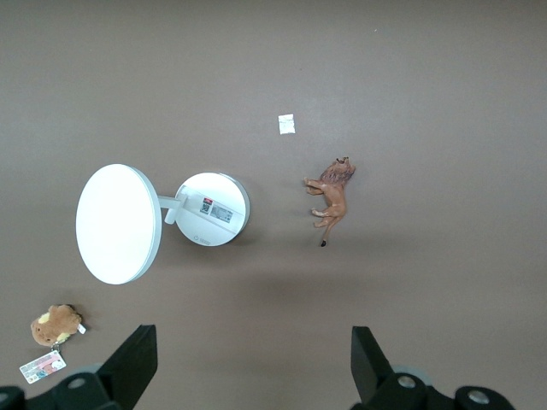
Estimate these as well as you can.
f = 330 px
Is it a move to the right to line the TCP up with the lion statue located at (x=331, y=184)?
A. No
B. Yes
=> B
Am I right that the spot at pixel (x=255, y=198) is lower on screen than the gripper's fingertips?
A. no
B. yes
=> A
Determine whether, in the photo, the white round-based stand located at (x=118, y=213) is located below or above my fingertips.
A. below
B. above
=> B
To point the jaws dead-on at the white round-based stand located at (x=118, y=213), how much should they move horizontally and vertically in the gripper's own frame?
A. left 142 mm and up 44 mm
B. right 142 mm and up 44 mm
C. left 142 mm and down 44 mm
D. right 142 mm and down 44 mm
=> A
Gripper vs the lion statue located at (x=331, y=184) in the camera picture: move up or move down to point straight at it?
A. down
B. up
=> B
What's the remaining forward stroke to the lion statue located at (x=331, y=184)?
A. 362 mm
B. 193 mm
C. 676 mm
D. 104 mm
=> A
